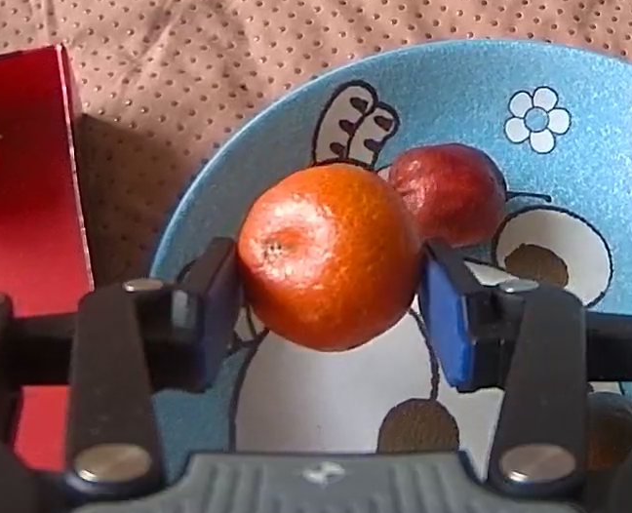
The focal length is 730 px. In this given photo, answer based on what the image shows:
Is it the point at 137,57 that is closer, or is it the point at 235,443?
the point at 235,443

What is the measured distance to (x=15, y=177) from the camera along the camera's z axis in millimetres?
219

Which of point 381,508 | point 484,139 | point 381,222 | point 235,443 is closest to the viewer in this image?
point 381,508

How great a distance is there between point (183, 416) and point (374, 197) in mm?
78

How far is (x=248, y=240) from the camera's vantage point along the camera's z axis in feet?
0.470

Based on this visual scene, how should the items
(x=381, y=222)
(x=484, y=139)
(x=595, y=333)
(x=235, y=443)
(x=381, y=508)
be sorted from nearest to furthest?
(x=381, y=508) < (x=595, y=333) < (x=381, y=222) < (x=235, y=443) < (x=484, y=139)

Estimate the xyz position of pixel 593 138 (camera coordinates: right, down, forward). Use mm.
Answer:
(94, -37, 232)

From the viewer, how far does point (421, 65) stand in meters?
0.229

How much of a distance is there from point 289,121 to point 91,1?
0.103 meters

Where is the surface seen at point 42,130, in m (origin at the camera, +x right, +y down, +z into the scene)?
(-0.091, -0.039, 0.227)

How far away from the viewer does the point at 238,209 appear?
208mm

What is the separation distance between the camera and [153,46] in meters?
0.251

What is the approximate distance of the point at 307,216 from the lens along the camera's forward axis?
138 millimetres

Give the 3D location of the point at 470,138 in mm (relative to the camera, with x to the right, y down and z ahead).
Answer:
(52, -38, 237)

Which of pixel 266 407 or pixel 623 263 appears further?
pixel 623 263

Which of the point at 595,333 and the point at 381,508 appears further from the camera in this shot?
the point at 595,333

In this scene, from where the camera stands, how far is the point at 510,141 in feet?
0.775

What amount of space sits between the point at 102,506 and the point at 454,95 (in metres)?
0.199

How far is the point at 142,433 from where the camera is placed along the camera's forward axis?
72mm

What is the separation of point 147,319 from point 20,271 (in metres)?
0.118

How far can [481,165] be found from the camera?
20.4 centimetres

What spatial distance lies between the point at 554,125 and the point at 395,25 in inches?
2.70

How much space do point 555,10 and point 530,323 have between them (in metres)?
0.189
